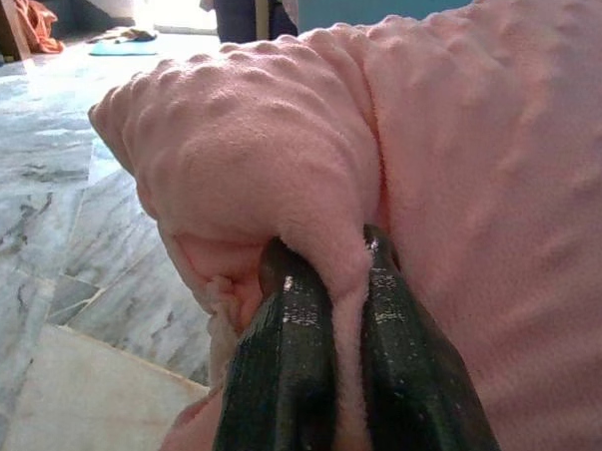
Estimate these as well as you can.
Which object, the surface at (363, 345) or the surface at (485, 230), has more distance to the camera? The surface at (485, 230)
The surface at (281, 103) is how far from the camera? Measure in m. 0.102 metres
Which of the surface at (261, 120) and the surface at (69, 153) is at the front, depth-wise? The surface at (261, 120)
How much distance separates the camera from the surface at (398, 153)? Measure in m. 0.114 metres
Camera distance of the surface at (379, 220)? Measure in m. 0.107 metres
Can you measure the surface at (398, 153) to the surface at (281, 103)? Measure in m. 0.036 metres
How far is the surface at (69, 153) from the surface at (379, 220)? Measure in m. 1.413 metres
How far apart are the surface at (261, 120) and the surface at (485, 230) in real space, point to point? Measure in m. 0.061 metres
